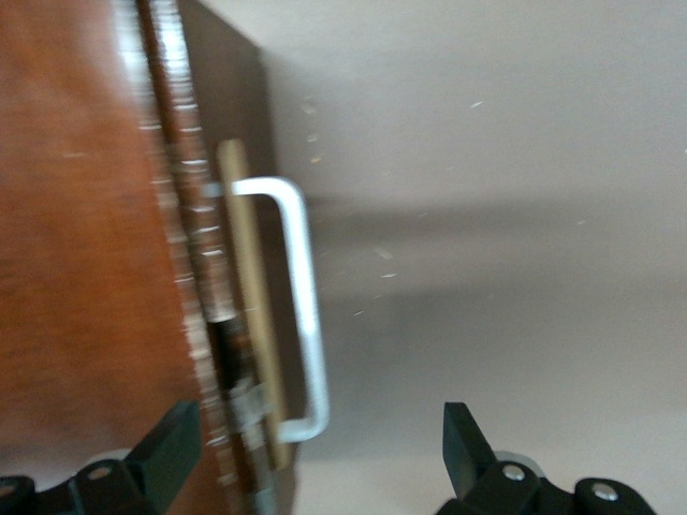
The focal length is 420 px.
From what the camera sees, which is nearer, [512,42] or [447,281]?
[512,42]

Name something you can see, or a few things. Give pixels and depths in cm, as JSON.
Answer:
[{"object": "white U-shaped bar handle", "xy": [303, 311], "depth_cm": 23.7}]

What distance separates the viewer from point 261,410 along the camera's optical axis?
0.732 feet

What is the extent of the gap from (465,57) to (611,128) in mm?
138

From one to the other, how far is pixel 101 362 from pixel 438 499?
42.9cm

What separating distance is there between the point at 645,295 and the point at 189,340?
411 millimetres

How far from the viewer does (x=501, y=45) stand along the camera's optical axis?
329mm

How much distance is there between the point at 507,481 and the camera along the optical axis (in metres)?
0.101

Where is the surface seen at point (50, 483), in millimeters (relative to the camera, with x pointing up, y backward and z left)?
(-115, -214, 153)

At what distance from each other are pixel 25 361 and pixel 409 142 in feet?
0.984

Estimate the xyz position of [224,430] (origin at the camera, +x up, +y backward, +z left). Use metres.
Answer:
(-0.083, -0.203, 0.060)

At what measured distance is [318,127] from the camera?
353 millimetres

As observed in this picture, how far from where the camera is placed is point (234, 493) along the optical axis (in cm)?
21.3

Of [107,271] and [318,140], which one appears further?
[318,140]

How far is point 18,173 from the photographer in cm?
16.4

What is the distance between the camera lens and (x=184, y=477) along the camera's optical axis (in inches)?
5.40

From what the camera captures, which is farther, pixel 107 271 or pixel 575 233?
pixel 575 233

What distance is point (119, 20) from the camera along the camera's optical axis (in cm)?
14.6
